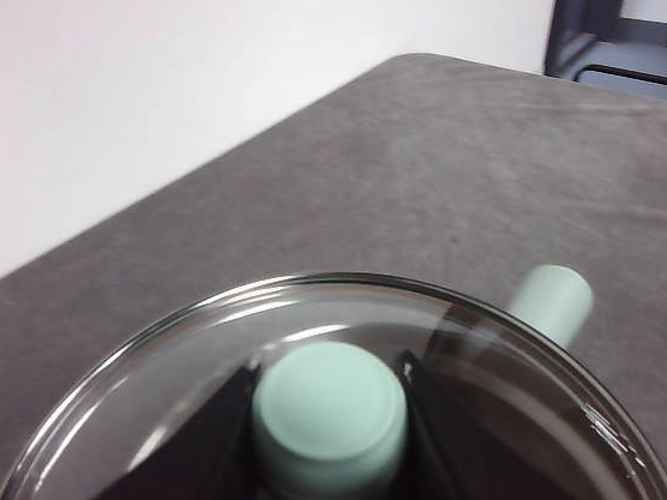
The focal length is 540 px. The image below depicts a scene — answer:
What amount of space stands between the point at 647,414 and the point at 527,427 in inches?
8.83

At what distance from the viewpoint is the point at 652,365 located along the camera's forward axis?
35.9 centimetres

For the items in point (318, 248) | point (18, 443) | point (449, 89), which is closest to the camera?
point (18, 443)

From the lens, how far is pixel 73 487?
139 mm

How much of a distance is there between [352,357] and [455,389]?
7.1cm

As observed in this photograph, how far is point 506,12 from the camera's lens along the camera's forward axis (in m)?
1.044

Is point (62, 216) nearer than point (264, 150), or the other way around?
point (62, 216)

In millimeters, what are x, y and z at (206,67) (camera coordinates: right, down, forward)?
(-127, -183, 546)

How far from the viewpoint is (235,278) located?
44.3 cm

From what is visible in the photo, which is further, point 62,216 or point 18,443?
point 62,216

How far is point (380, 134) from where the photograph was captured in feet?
2.024

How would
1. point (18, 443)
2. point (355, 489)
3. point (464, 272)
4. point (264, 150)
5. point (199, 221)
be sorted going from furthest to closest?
point (264, 150), point (199, 221), point (464, 272), point (18, 443), point (355, 489)

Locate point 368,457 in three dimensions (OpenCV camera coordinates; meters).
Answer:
(0.006, 0.035, 0.092)

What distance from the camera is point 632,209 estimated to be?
489 millimetres

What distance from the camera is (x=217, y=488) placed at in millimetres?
81

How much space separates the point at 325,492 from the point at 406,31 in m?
0.801

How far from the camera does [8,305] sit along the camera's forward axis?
432mm

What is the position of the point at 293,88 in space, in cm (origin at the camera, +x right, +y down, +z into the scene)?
(-4.9, -19.6, 65.7)

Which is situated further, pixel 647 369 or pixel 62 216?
pixel 62 216

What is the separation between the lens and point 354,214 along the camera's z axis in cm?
50.3

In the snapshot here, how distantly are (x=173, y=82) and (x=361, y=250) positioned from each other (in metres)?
0.247

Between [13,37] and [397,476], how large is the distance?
1.436 feet
